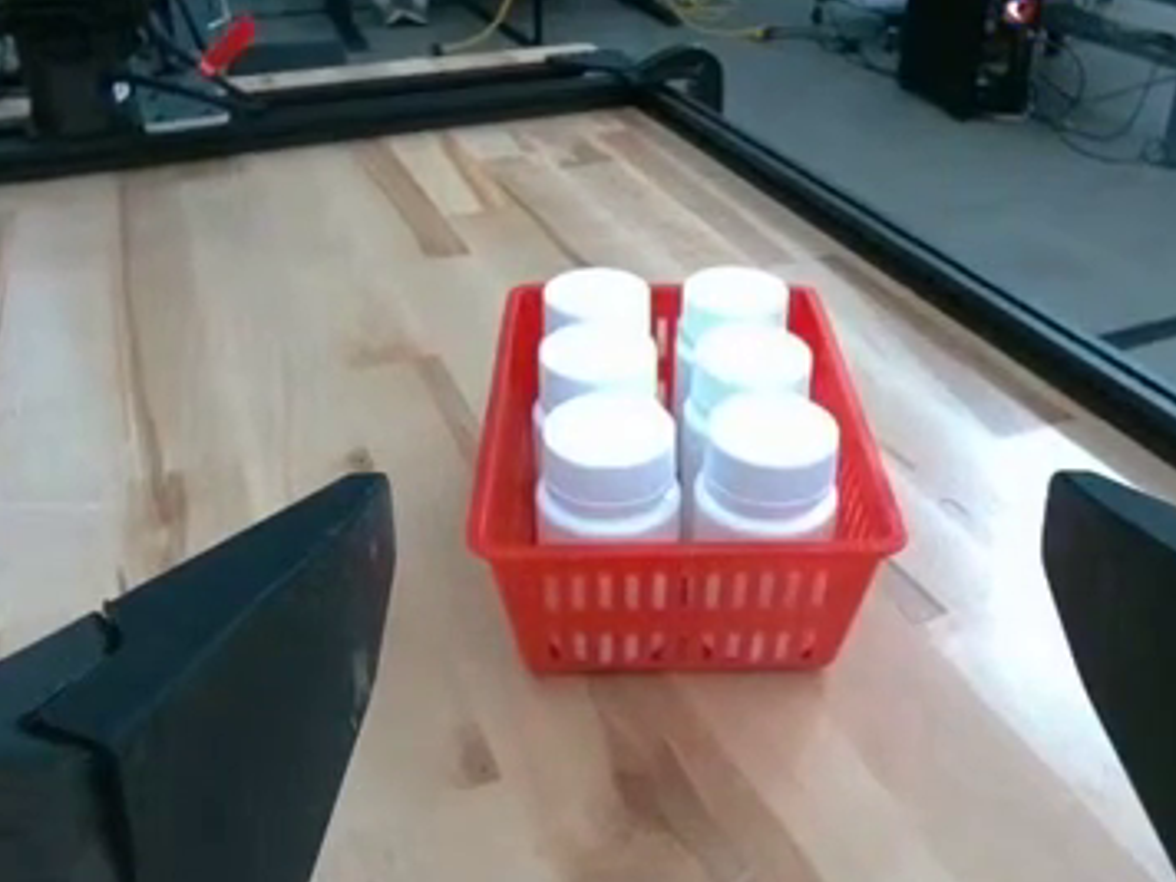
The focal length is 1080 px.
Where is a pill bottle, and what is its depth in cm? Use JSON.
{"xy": [596, 292], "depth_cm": 35.4}
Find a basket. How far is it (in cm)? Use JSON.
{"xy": [619, 606], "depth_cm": 29.2}
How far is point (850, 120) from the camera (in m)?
3.54
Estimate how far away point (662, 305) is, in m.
0.39
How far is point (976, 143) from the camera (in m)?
3.35
